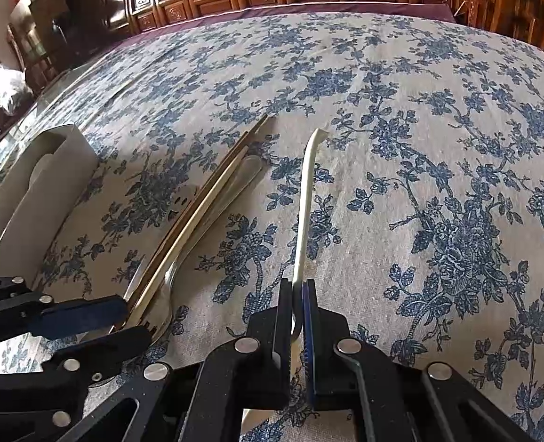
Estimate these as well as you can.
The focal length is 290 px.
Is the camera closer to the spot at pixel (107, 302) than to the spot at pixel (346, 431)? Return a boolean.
False
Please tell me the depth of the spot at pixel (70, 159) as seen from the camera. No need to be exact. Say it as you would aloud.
Twenty-four centimetres
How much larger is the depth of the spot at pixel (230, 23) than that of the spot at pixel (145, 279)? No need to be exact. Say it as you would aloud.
Thirty-one centimetres
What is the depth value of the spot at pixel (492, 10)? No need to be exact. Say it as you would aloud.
Thirty-seven centimetres
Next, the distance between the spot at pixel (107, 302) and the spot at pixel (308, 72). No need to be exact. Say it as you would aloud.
Twenty-nine centimetres
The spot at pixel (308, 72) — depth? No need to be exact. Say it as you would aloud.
Twenty-nine centimetres
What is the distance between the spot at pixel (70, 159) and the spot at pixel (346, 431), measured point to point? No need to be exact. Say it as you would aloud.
Thirty-one centimetres
